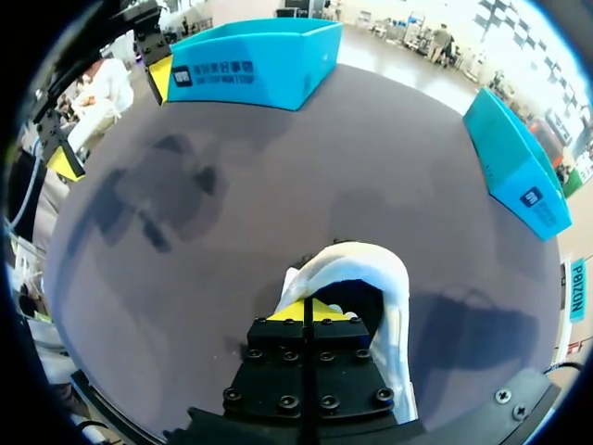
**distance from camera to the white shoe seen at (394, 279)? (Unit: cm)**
7.9 cm

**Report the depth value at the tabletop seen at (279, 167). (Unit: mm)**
240 mm

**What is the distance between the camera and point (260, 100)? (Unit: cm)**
28.4 cm

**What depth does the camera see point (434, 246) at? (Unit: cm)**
21.4 cm

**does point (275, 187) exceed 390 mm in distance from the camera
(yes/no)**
no

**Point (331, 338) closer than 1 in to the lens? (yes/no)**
no

